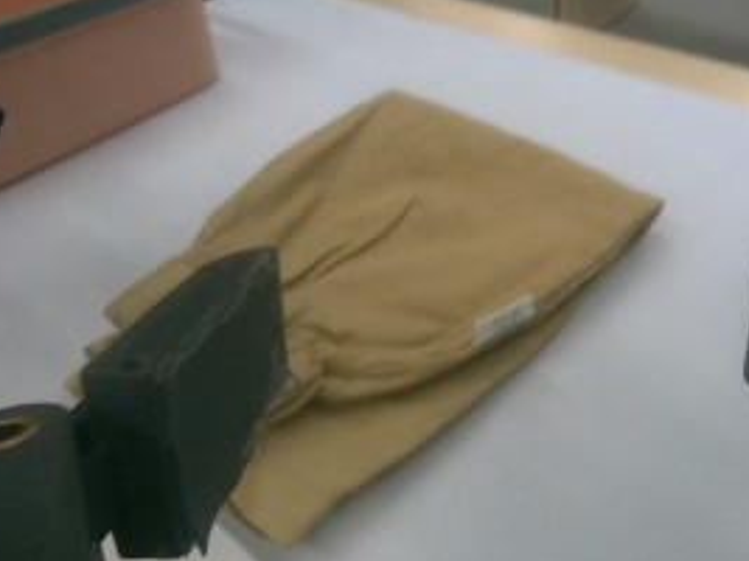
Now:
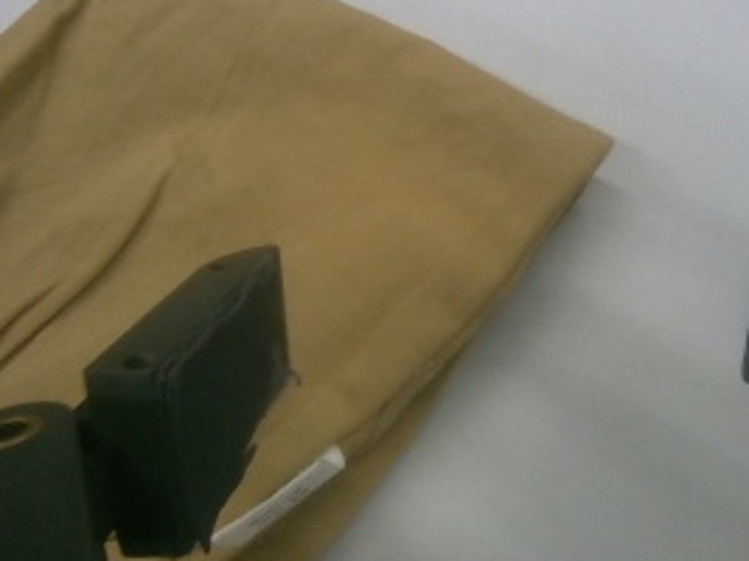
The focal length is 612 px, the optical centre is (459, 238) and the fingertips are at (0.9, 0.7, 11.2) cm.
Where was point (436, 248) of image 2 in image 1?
[568, 238]
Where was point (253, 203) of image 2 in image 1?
[460, 218]
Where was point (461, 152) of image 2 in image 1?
[581, 200]
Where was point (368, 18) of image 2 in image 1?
[529, 139]
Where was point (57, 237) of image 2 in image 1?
[348, 222]
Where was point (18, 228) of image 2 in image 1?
[327, 216]
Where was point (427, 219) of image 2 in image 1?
[559, 230]
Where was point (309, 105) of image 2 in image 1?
[492, 177]
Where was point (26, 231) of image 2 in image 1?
[331, 217]
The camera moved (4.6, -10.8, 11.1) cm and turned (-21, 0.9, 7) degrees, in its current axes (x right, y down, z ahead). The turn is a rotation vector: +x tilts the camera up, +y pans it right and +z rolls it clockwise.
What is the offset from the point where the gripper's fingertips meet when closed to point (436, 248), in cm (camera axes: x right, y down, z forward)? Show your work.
In image 1: (568, 238)
Lens distortion: small
With the camera's turn undone = (568, 238) rotated by (21, -0.9, -7) degrees = (550, -10)
Disparity in y = -10 - 248 = -258 px
Pixels from centre = -10 - 238 = -248 px
Depth = (focal length · move down - pixels from centre · move ahead) / disparity = (612 · (-10.8) - (-248) · 11.1) / (-258) = (-6609.6 - (-2752.8)) / (-258) = -3856.8 / (-258) = 14.9 cm
Right of the camera = (x - centre x) · depth / focal length = (436 - 459) · 14.9 / 612 = -0.6 cm
Down from the camera = (y - centre y) · depth / focal length = (248 - 238) · 14.9 / 612 = 0.2 cm
From the fingertips = (right, down, depth) - fingertips = (-0.6, 0.2, 14.9) - (0.9, 0.7, 11.2) = (-1.5, -0.5, 3.7) cm
If I closed now, would that point be between the fingertips? no
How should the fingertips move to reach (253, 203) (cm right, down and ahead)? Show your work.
In image 1: (460, 218)
Lens distortion: small
With the camera's turn undone = (460, 218) rotated by (21, -0.9, -7) degrees = (433, -19)
Disparity in y = -19 - 203 = -222 px
Pixels from centre = -19 - 238 = -257 px
Depth = (focal length · move down - pixels from centre · move ahead) / disparity = (612 · (-10.8) - (-257) · 11.1) / (-222) = (-6609.6 - (-2852.7)) / (-222) = -3756.9 / (-222) = 16.9 cm
Right of the camera = (x - centre x) · depth / focal length = (253 - 459) · 16.9 / 612 = -5.7 cm
Down from the camera = (y - centre y) · depth / focal length = (203 - 238) · 16.9 / 612 = -1.0 cm
From the fingertips = (right, down, depth) - fingertips = (-5.7, -1.0, 16.9) - (0.9, 0.7, 11.2) = (-6.6, -1.7, 5.7) cm
If I closed now, would that point be between the fingertips? no
